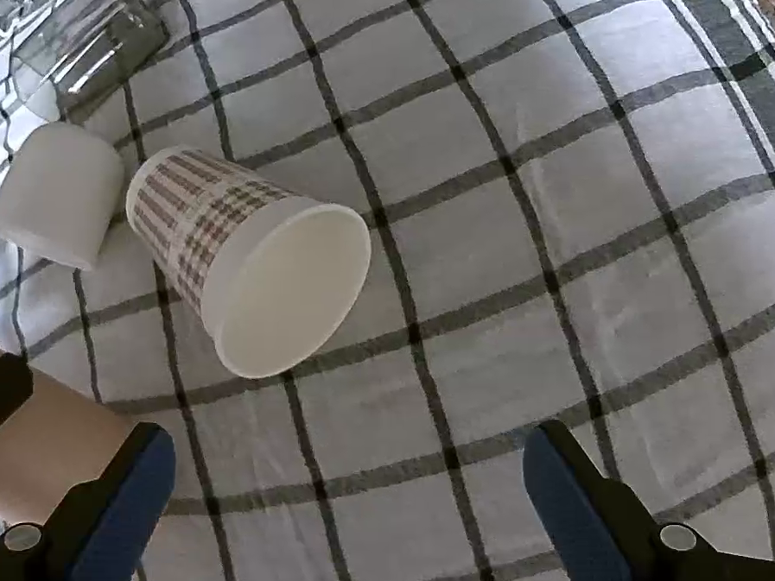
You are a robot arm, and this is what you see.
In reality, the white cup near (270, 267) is 59 mm wide.
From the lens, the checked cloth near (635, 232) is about 190 mm away.
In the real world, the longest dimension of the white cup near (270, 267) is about 97 mm.
